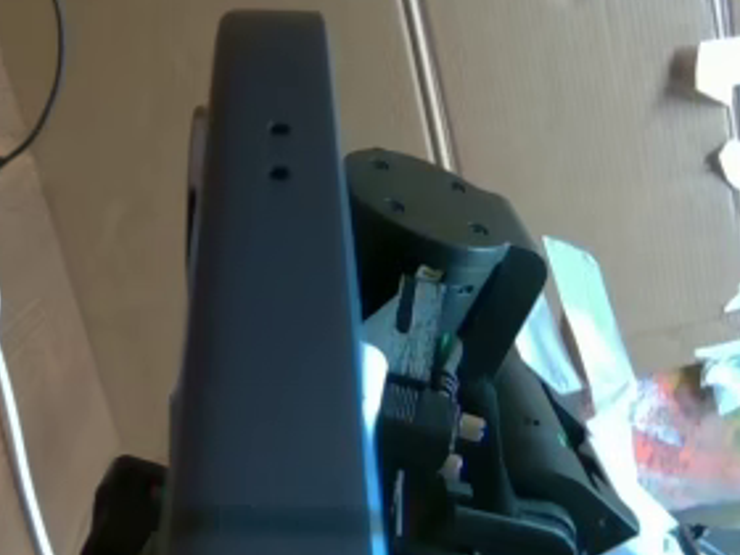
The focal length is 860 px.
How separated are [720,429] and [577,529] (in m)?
0.850

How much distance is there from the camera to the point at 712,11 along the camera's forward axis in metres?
0.954

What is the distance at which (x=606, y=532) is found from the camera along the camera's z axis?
1.071ft

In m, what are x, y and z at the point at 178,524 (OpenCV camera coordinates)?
(-0.015, 0.019, 0.065)

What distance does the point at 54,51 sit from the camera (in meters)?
0.887

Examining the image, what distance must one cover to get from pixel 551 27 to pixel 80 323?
0.601 m

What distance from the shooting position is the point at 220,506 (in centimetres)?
6.6

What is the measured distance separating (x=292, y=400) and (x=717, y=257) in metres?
1.032

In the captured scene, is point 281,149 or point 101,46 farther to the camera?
point 101,46

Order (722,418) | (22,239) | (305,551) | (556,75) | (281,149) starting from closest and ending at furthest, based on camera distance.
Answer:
(305,551), (281,149), (22,239), (556,75), (722,418)

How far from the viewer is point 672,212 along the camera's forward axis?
1010 mm

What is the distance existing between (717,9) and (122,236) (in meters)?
0.673

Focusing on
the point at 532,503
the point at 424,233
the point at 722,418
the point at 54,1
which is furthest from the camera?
the point at 722,418

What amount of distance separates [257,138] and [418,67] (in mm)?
864

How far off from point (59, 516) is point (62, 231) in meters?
0.344

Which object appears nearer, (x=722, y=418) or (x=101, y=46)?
(x=101, y=46)

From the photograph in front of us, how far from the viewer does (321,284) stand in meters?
0.083

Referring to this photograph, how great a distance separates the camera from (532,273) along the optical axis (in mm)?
278

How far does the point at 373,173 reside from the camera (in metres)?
0.275

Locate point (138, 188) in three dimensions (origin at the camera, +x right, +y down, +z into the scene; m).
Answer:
(-0.260, -0.099, 0.935)

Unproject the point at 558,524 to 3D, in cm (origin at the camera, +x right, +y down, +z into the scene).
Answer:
(6.1, 8.2, 30.2)

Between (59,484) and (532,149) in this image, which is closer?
(59,484)

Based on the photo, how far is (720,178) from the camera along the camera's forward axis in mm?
1005
